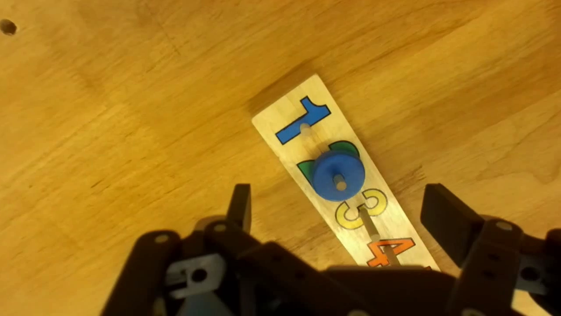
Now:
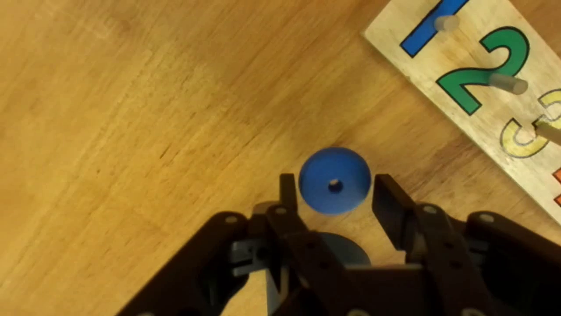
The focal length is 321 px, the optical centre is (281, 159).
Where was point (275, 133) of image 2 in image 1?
[193, 189]
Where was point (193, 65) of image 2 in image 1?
[138, 126]
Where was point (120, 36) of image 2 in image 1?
[82, 89]
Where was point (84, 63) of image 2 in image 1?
[44, 101]
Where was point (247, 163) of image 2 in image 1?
[165, 206]
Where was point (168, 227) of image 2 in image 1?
[84, 243]
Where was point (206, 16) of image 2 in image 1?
[157, 95]
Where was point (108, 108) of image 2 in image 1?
[55, 139]
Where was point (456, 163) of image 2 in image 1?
[322, 238]
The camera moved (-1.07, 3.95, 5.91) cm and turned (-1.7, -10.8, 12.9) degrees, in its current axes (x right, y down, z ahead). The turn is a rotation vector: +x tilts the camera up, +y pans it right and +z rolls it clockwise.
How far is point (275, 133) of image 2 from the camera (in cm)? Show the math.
Match in image 1: (193, 189)
Lens distortion: small
Corrected for the turn = (193, 189) rotated by (1.7, 10.8, -12.9) degrees = (263, 190)
Disparity in y = 190 − 133 = 57 px
Pixels from centre = 190 − 159 = 31 px
Depth = (focal length × move down − pixels from centre × move ahead) / disparity = (321 × 3.95 − 31 × 5.91) / 57 = (1267.95 − 183.21) / 57 = 1084.74 / 57 = 19.0 cm
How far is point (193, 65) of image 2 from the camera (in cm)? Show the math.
Match in image 1: (138, 126)
Lens distortion: small
Corrected for the turn = (138, 126) rotated by (1.7, 10.8, -12.9) degrees = (201, 143)
Disparity in y = 143 − 65 = 78 px
Pixels from centre = 143 − 159 = -16 px
Depth = (focal length × move down − pixels from centre × move ahead) / disparity = (321 × 3.95 − (-16) × 5.91) / 78 = (1267.95 − (-94.56)) / 78 = 1362.51 / 78 = 17.5 cm
